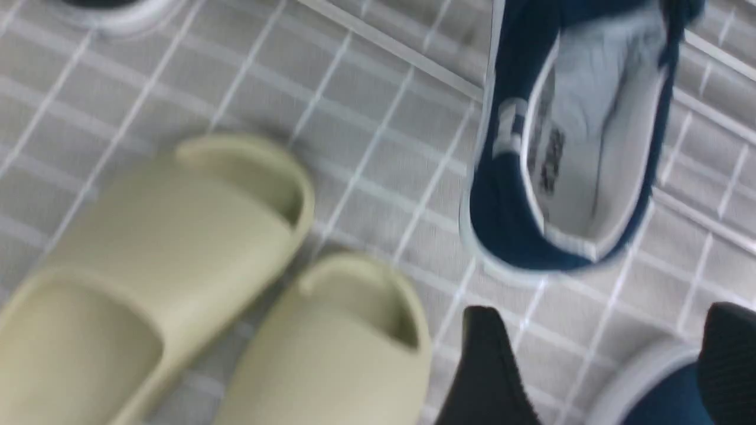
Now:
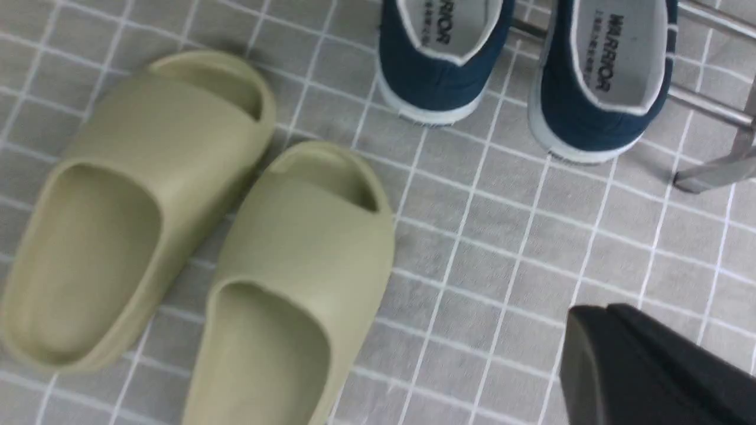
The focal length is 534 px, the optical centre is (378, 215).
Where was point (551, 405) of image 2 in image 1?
out of view
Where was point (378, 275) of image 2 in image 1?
out of view
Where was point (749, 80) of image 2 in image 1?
out of view
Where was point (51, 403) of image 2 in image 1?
out of view
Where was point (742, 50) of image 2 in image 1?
out of view
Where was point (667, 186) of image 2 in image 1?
hidden
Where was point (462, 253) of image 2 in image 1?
hidden
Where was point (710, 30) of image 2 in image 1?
out of view
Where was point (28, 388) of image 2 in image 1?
out of view
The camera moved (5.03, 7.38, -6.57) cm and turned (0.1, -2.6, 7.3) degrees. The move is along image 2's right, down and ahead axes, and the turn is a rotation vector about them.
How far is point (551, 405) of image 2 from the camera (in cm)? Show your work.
Same point in image 1: out of view, so can't triangulate
Depth ≈ 39.6 cm
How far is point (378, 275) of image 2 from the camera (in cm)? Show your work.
Same point in image 1: out of view, so can't triangulate
Depth ≈ 36.7 cm
